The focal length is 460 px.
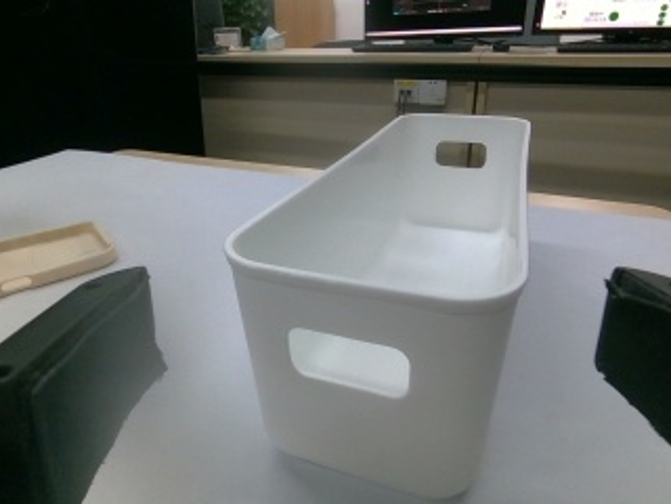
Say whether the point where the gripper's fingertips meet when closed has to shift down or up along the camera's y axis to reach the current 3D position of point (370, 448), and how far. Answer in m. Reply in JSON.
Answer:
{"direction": "down", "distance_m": 0.065}

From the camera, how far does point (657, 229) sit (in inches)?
15.54

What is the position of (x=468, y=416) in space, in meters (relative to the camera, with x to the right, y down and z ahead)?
(0.043, 0.053, 0.148)

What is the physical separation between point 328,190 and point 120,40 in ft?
5.003

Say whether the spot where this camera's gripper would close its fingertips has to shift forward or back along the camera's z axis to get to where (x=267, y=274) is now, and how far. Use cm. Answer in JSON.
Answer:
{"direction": "forward", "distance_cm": 3.1}

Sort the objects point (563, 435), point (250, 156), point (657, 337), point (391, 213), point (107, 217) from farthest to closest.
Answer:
point (250, 156), point (107, 217), point (391, 213), point (563, 435), point (657, 337)

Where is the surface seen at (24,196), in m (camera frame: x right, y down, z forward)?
(-0.349, -0.062, 0.503)

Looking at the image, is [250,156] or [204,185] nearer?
[204,185]

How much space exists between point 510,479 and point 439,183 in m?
0.253

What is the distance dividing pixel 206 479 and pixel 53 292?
0.686 feet

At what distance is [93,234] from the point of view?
404 mm

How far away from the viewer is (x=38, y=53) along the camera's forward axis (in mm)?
1442

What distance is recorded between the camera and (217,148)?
186.8 centimetres

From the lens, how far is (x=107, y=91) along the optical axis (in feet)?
4.885

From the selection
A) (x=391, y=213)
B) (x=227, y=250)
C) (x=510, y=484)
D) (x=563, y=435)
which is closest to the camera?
(x=227, y=250)

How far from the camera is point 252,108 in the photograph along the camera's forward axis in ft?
5.675

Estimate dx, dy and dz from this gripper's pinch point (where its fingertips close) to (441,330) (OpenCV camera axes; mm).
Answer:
(22, 14, 18)

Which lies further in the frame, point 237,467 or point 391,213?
point 391,213

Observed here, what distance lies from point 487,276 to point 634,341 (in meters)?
0.240

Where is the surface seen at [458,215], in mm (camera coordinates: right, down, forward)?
(105, -31, 390)

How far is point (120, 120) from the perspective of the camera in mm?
1530

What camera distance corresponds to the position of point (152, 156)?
0.716 metres

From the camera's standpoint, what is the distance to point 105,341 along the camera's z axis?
0.070 meters

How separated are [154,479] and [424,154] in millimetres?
302

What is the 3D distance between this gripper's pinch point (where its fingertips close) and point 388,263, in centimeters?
23.0

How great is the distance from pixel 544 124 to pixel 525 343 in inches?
52.50

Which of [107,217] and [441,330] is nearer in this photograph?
[441,330]
